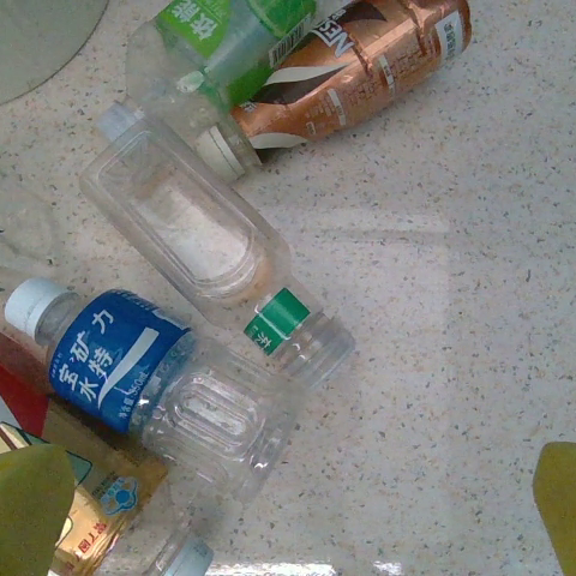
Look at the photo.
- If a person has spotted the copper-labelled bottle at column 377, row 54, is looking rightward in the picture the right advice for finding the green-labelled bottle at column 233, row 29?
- No.
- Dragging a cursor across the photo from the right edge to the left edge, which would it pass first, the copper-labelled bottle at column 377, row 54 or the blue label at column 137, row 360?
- The copper-labelled bottle.
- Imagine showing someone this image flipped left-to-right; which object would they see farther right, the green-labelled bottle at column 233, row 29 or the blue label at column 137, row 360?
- The blue label.
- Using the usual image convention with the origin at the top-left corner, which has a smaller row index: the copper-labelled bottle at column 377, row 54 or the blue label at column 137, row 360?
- The copper-labelled bottle.
